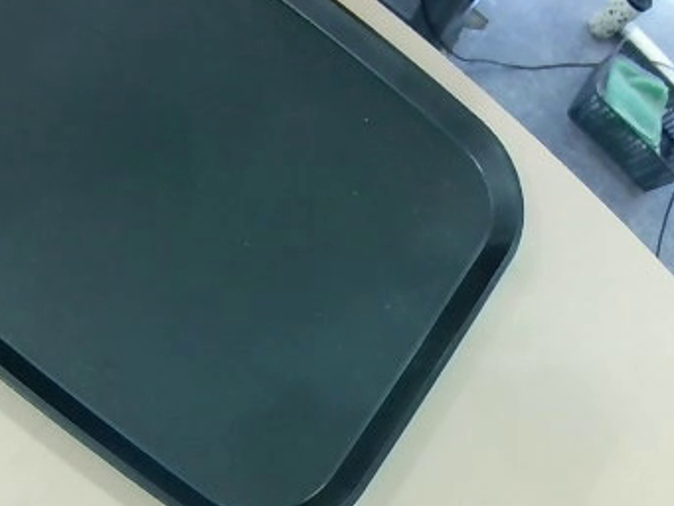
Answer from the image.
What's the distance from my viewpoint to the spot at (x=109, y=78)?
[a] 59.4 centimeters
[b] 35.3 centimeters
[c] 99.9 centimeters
b
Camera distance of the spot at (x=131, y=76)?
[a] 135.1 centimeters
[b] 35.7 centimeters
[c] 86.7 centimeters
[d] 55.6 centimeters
b
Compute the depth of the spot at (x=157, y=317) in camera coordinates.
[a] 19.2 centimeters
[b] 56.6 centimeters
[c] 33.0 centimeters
c
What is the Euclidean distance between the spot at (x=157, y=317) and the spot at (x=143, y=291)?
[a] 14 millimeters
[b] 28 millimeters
a
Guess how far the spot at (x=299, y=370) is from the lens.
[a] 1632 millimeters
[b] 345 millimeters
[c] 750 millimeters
b
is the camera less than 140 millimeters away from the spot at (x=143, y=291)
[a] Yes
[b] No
b
